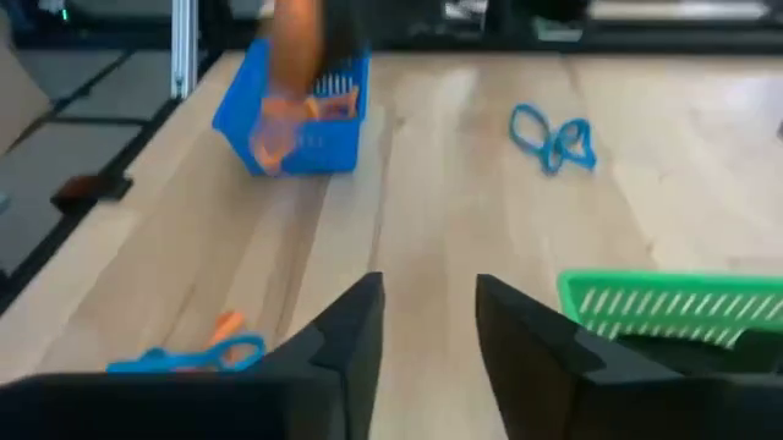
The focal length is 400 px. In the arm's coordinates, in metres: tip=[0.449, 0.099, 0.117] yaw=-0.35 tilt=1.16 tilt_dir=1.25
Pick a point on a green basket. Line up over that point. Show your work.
Green basket: at (702, 307)
Where the gripper would land: (431, 437)
Gap right in the image ≈ 0.139 m
Gap up in the image ≈ 0.046 m
Image right, in the arm's axes = (cos(yaw), sin(yaw)) = (cos(-0.35), sin(-0.35)) = (0.939, -0.343)
Image up, in the arm's axes = (-sin(yaw), cos(yaw)) = (0.343, 0.939)
Move = gap right × image right + gap up × image up = 0.139 × (0.939, -0.343) + 0.046 × (0.343, 0.939) = (0.146, -0.004) m
New position = tip + move = (0.449, 0.099) + (0.146, -0.004) = (0.595, 0.095) m
Distance to move = √(0.146² + (-0.004)²) = 0.146 m
Lined up before the move (within 0.02 m)? 0.146 ≥ 0.02, so no
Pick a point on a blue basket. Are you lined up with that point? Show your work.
Blue basket: at (327, 152)
Where the gripper would land: (431, 437)
Gap right in the image ≈ -0.070 m
Gap up in the image ≈ 0.197 m
Image right, in the arm's axes = (cos(yaw), sin(yaw)) = (cos(-0.35), sin(-0.35)) = (0.939, -0.343)
Image up, in the arm's axes = (-sin(yaw), cos(yaw)) = (0.343, 0.939)
Move = gap right × image right + gap up × image up = -0.070 × (0.939, -0.343) + 0.197 × (0.343, 0.939) = (0.002, 0.209) m
New position = tip + move = (0.449, 0.099) + (0.002, 0.209) = (0.451, 0.308) m
Distance to move = √(0.002² + 0.209²) = 0.209 m
Lined up (within 0.02 m)? 0.209 ≥ 0.02, so no
